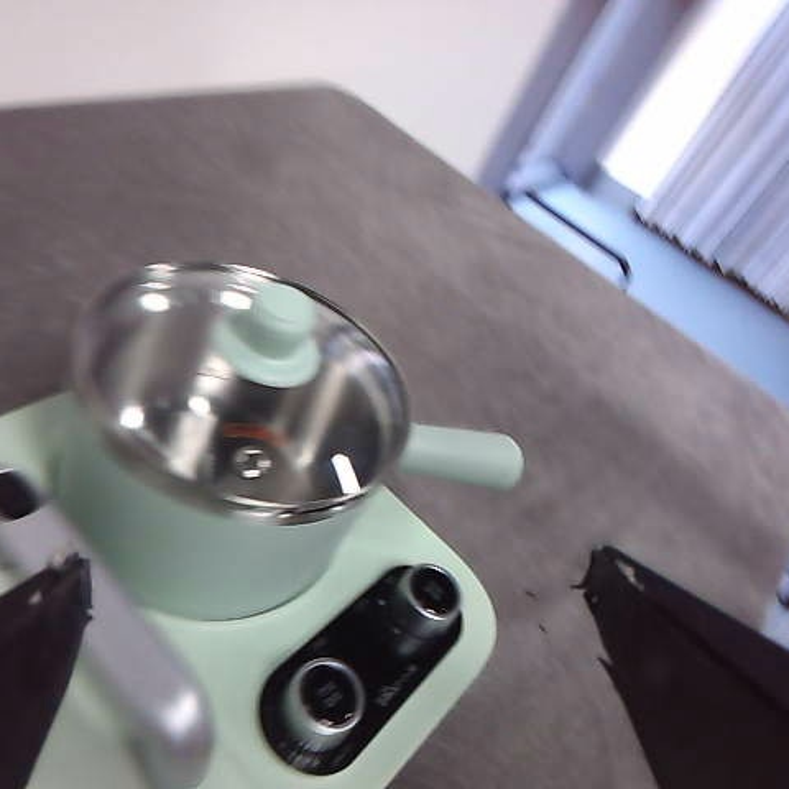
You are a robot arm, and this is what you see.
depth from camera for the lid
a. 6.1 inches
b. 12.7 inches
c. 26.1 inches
b
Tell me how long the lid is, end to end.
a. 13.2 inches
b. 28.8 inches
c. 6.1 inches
c
